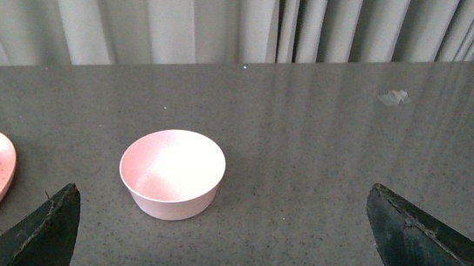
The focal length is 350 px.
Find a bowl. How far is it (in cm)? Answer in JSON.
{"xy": [172, 168], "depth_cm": 45.9}
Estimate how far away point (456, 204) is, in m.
0.402
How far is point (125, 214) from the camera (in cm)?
39.5
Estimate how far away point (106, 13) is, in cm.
70.1
